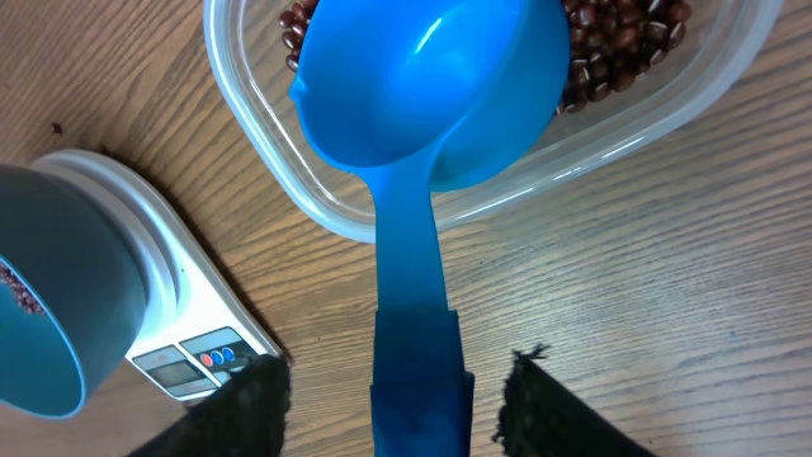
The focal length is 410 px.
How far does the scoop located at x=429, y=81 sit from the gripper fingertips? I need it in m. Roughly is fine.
0.11 metres
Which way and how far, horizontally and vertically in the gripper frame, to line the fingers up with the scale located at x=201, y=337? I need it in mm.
left 154 millimetres, down 134 millimetres
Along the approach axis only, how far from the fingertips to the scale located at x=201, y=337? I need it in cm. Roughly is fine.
17 centimetres
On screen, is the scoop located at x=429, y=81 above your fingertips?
yes
